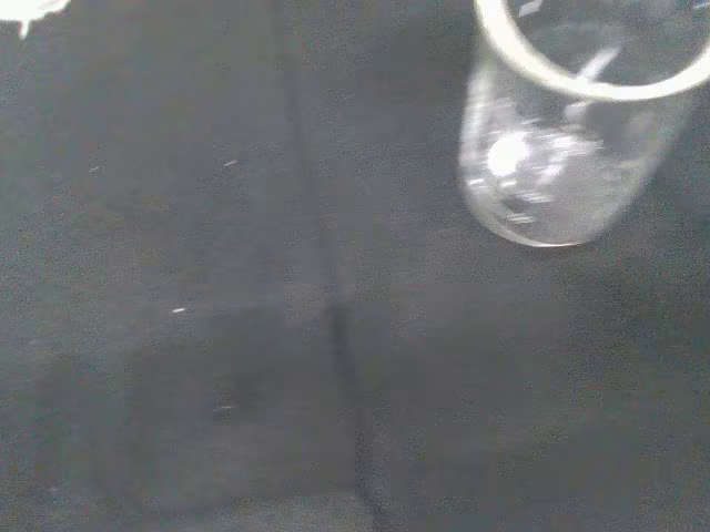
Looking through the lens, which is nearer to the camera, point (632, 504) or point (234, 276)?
point (632, 504)

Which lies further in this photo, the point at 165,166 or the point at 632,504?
the point at 165,166

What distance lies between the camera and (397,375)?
0.244 metres

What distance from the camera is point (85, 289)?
26.1 centimetres

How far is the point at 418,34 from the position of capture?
309 millimetres

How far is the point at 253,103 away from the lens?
0.971ft

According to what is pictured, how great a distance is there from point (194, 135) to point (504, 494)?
188mm

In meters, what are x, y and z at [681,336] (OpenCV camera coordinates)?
(0.117, 0.025, 0.248)

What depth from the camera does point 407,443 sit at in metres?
0.234

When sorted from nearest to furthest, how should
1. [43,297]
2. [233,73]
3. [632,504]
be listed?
[632,504] → [43,297] → [233,73]

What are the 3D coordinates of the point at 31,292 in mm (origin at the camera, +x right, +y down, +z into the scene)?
(-125, 10, 261)

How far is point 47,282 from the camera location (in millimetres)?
263

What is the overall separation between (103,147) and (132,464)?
134mm

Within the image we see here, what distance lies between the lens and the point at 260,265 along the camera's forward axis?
26.4 cm

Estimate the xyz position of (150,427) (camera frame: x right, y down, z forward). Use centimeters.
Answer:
(-7.3, 5.6, 23.9)

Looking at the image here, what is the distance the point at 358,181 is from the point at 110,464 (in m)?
0.141

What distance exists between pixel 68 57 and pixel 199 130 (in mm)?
75

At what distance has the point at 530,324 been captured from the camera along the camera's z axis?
251mm

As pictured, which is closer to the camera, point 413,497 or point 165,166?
point 413,497

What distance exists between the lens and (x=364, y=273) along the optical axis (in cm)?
26.1

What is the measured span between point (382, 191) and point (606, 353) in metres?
0.105

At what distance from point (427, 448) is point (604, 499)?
59mm

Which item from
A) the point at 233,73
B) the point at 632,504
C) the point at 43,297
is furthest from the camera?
the point at 233,73
